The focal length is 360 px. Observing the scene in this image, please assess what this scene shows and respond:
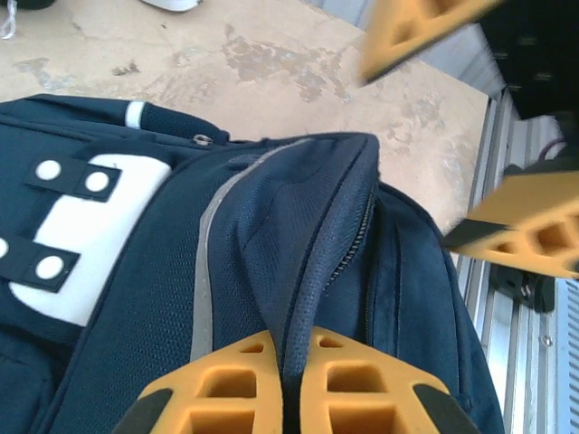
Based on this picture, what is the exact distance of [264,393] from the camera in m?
0.06

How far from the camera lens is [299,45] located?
20.16 inches

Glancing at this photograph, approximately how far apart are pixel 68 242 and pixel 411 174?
36.7 cm

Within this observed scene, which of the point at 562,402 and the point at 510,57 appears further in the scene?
the point at 562,402

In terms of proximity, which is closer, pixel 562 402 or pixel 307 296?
pixel 307 296

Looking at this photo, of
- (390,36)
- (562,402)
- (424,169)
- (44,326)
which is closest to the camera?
(390,36)

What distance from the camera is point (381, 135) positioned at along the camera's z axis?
455mm

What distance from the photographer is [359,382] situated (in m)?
0.07

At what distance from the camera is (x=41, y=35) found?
0.40 m

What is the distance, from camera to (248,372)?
7.1 centimetres

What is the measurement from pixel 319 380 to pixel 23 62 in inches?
18.49

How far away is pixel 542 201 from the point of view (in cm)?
11.3

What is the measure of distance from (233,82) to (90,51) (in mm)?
169

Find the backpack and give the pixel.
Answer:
(272, 227)

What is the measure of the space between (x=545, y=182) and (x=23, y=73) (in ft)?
1.53

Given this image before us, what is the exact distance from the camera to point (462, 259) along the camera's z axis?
390mm

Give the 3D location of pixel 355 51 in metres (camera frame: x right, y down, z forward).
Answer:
(0.105, -0.251, 0.537)

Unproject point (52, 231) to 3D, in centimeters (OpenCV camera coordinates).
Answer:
(-13.0, 0.8, 19.6)
